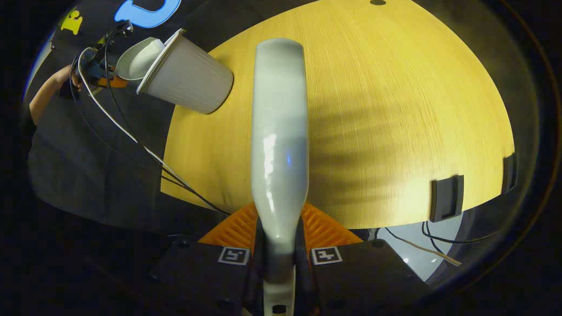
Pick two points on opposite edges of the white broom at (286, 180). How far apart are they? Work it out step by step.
Real size ≈ 3.4 cm
Opposite edges: (251, 180), (308, 180)
Size in pixels = 308 - 251 = 57 px
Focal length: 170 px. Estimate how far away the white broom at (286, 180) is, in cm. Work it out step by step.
Depth = focal length · real size / size in pixels = 170 · 3.4 / 57 = 10.1 cm
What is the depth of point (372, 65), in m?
0.289
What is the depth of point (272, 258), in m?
0.087
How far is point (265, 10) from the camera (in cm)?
52.0
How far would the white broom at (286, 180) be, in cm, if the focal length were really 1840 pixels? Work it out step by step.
Depth = focal length · real size / size in pixels = 1840 · 3.4 / 57 = 109.8 cm
